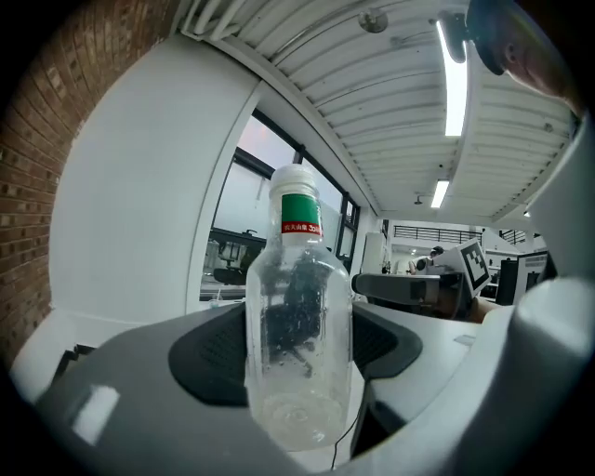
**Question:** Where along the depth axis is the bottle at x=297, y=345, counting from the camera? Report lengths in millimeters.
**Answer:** 69 mm

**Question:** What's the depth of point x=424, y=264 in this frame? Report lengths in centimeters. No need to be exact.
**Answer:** 16 cm

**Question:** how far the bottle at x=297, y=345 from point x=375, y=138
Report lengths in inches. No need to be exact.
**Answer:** 101 in

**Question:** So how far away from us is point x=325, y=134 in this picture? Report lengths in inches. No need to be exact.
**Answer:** 67 in

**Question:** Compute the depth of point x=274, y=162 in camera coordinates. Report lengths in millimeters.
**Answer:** 1687 mm

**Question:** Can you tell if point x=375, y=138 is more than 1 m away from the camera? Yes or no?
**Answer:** Yes

